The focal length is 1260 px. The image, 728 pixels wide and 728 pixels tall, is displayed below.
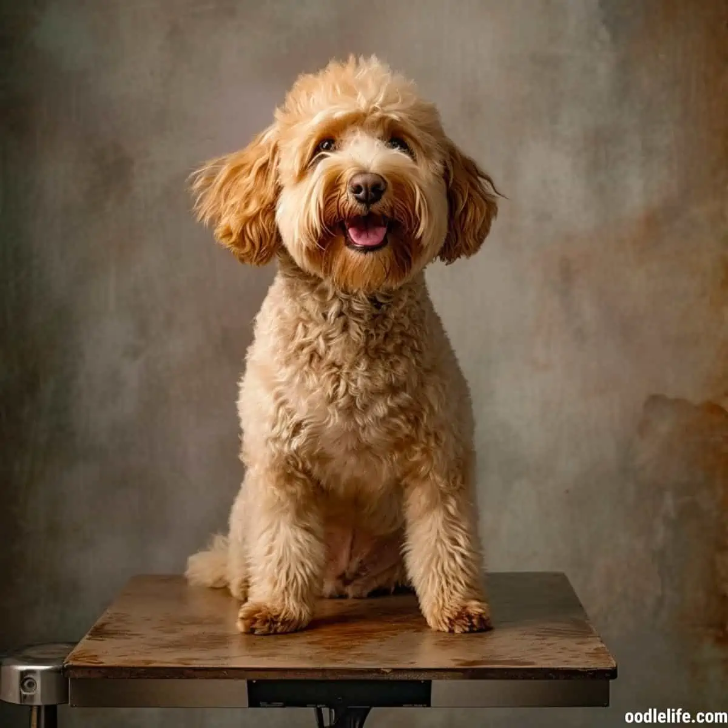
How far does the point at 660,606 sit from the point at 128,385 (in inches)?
64.6

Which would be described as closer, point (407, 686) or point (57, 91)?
point (407, 686)

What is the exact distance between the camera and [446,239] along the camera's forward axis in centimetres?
241

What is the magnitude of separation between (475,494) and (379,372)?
1.12ft

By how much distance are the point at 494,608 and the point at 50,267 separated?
1665 mm

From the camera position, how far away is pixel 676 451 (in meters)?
3.57

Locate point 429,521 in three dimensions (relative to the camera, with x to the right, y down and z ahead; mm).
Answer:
(127, 304, 2438)

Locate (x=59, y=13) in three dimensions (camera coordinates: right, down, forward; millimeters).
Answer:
(-843, -971, 3488)

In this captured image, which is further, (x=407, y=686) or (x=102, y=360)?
(x=102, y=360)

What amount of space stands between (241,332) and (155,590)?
981mm

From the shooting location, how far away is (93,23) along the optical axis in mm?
3494

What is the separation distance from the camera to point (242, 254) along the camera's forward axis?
2.37 meters

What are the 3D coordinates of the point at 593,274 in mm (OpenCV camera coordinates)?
(639, -250, 3520)

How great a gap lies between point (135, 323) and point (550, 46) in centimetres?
139

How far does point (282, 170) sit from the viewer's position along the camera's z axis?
2.30 m

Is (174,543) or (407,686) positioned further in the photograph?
(174,543)

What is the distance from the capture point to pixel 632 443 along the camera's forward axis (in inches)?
140

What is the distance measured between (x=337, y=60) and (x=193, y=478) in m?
1.23

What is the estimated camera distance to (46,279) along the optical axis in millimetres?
3529

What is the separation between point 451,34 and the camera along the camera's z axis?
3490mm

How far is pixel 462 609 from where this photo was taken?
238cm
